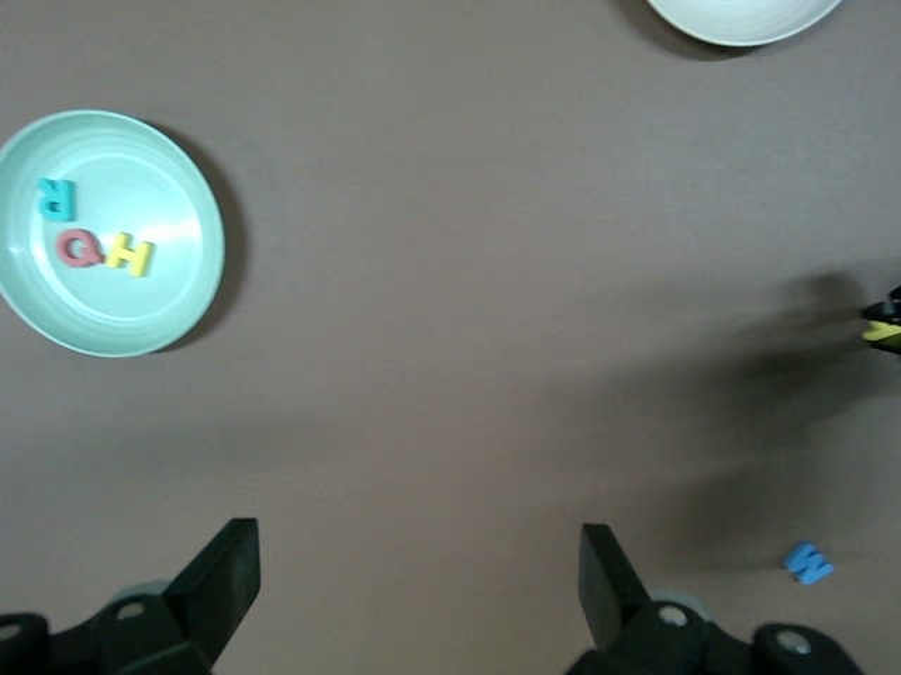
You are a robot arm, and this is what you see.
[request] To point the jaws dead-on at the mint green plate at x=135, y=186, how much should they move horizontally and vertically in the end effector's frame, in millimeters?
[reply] Left 258 mm, up 168 mm.
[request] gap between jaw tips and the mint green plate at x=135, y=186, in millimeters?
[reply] 434 mm.
